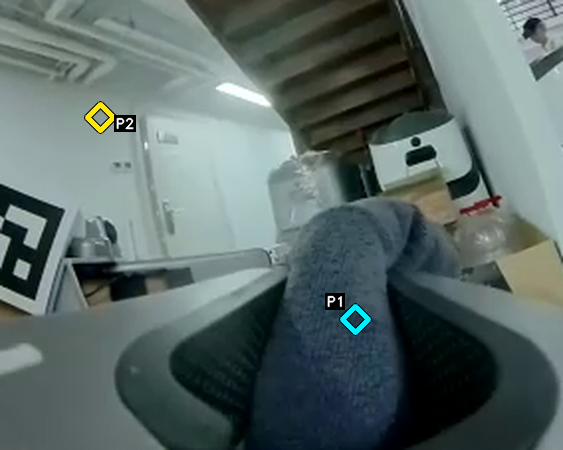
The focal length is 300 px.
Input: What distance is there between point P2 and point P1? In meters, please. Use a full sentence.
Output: The straight-line distance between point P2 and point P1 is 3.06m.
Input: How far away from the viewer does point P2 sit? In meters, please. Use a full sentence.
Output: The camera sees point P2 at a depth of 2.47m.
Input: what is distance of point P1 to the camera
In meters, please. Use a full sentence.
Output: The estimated depth of point P1 from the camera is 0.07m.
